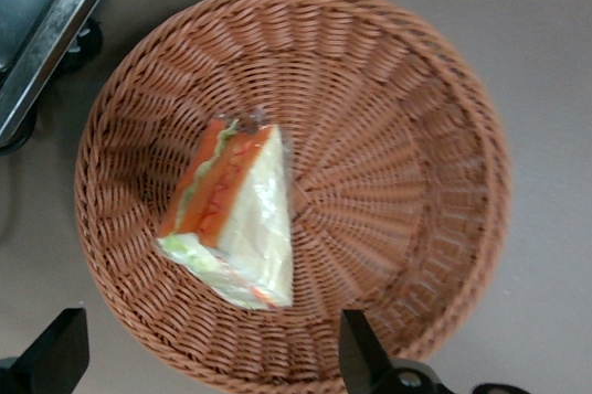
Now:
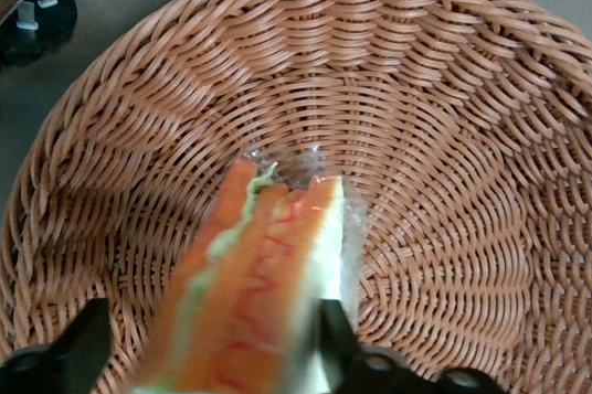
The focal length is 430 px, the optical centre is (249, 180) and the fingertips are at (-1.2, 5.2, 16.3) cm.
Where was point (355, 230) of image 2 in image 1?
[283, 156]
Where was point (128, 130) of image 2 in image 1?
[141, 108]
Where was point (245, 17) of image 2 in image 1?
[202, 31]
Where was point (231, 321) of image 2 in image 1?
[204, 205]
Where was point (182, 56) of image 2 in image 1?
[167, 59]
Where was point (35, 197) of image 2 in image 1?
[92, 153]
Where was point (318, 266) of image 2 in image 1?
[254, 177]
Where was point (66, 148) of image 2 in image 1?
[105, 123]
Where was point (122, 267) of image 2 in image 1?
[149, 196]
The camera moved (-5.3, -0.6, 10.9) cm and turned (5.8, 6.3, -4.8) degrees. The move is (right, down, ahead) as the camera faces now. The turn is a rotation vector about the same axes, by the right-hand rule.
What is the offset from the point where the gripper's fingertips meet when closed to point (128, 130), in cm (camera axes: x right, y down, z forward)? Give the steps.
Same point in image 1: (141, 108)
Lens distortion: small
With the camera's turn undone = (141, 108) rotated by (-5.8, -6.3, 4.8) degrees = (96, 140)
Shift in x = 96 − 128 = -32 px
Pixels from centre = 96 − 249 = -153 px
Depth = (focal length × move right − pixels from centre × move ahead) ÷ shift = (430 × (-5.3) − (-153) × 10.9) ÷ (-32) = (-2279 − (-1667.7)) ÷ (-32) = -611.3 ÷ (-32) = 19.1 cm
Right of the camera = (x − centre x) × depth ÷ focal length = (128 − 249) × 19.1 ÷ 430 = -5.4 cm
Down from the camera = (y − centre y) × depth ÷ focal length = (130 − 180) × 19.1 ÷ 430 = -2.2 cm
From the fingertips = (right, down, depth) − fingertips = (-5.4, -2.2, 19.1) − (-1.2, 5.2, 16.3) = (-4.2, -7.4, 2.8) cm
Would closing now pinch that exact spot? no
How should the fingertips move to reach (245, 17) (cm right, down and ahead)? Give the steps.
Same point in image 1: (202, 31)
Lens distortion: small
With the camera's turn undone = (202, 31) rotated by (-5.8, -6.3, 4.8) degrees = (166, 71)
Shift in x = 166 − 245 = -79 px
Pixels from centre = 166 − 249 = -83 px
Depth = (focal length × move right − pixels from centre × move ahead) ÷ shift = (430 × (-5.3) − (-83) × 10.9) ÷ (-79) = (-2279 − (-904.7)) ÷ (-79) = -1374.3 ÷ (-79) = 17.4 cm
Right of the camera = (x − centre x) × depth ÷ focal length = (245 − 249) × 17.4 ÷ 430 = -0.2 cm
Down from the camera = (y − centre y) × depth ÷ focal length = (17 − 180) × 17.4 ÷ 430 = -6.6 cm
From the fingertips = (right, down, depth) − fingertips = (-0.2, -6.6, 17.4) − (-1.2, 5.2, 16.3) = (1.0, -11.8, 1.1) cm
Would closing now pinch that exact spot? no
